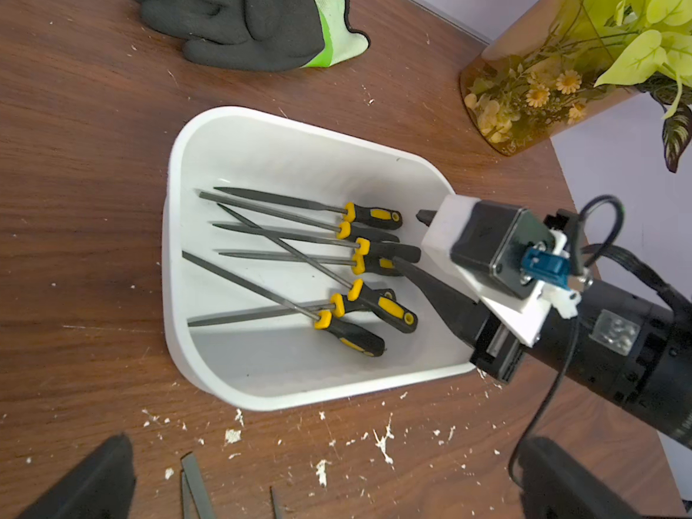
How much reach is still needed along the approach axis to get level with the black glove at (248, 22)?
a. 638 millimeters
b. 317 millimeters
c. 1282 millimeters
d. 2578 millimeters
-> b
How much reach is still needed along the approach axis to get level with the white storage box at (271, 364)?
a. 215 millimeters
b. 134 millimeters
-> b
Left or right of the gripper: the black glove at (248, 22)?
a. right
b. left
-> b
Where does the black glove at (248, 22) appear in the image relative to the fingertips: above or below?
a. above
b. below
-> a
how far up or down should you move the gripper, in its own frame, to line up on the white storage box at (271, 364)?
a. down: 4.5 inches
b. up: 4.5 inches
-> a
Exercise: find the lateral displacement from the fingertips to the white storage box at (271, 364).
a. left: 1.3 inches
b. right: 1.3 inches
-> a
